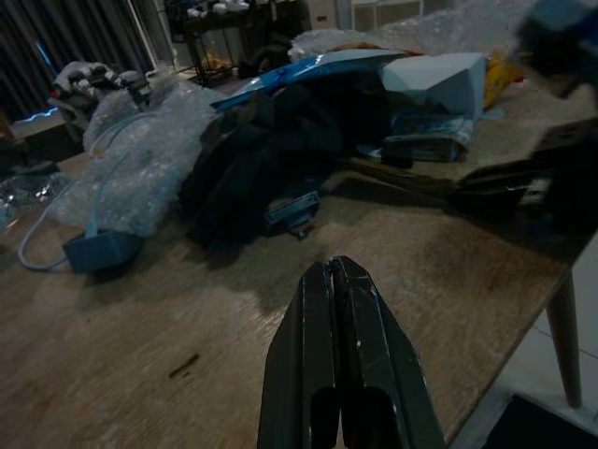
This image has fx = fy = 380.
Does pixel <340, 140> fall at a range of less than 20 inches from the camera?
Yes
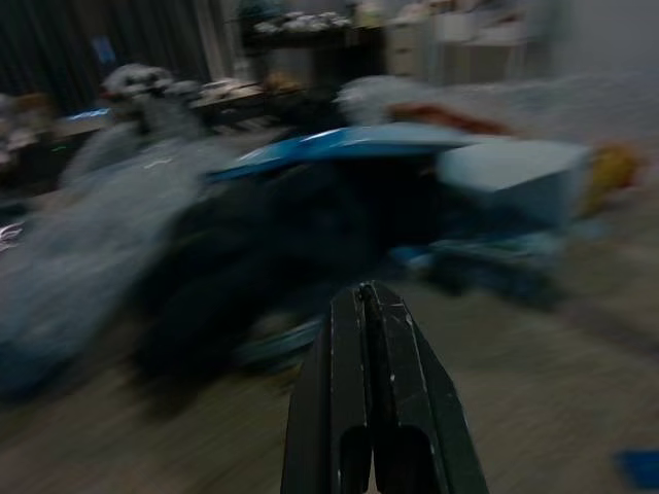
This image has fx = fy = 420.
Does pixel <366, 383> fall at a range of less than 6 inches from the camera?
Yes
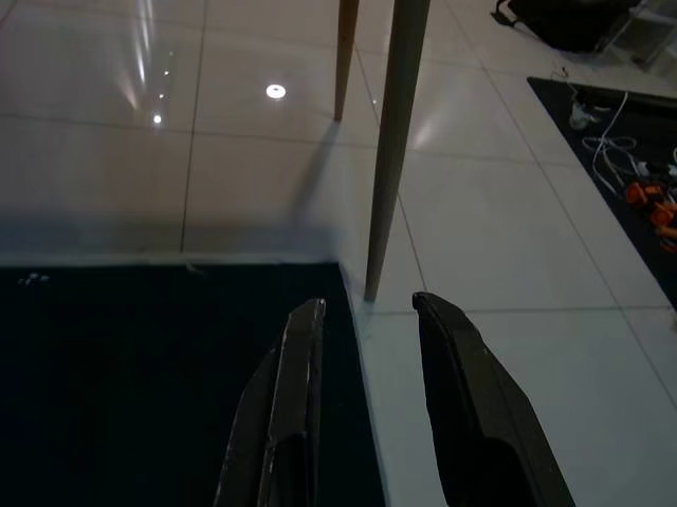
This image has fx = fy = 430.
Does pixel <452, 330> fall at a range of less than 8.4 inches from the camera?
Yes
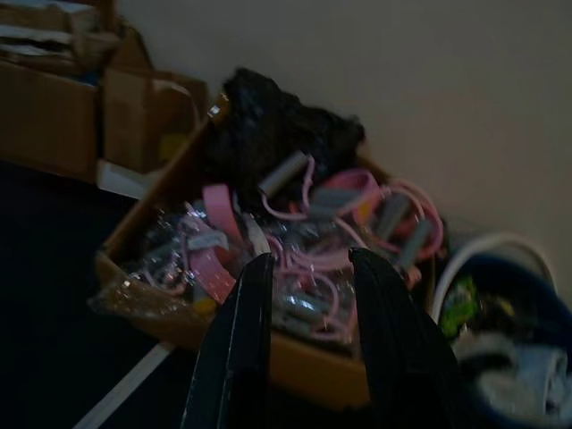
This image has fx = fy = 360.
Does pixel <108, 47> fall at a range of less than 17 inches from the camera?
No
